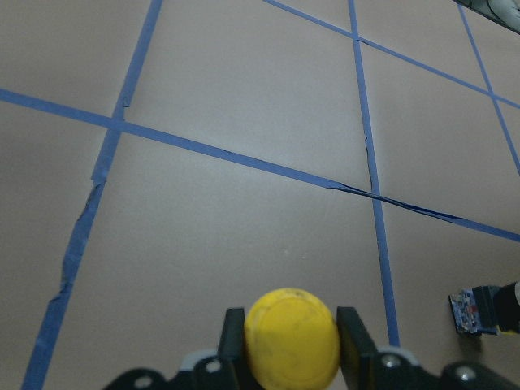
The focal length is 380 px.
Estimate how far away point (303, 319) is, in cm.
13.7
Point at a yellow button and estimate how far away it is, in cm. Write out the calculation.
Location: (291, 331)
Opposite edges: (245, 339), (338, 339)
Span in pixels = 338 - 245 = 93 px
True span ≈ 3.4 cm
Depth = focal length · true span / span in pixels = 380 · 3.4 / 93 = 13.9 cm
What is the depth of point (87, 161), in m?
0.266
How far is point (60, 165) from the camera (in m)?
0.257
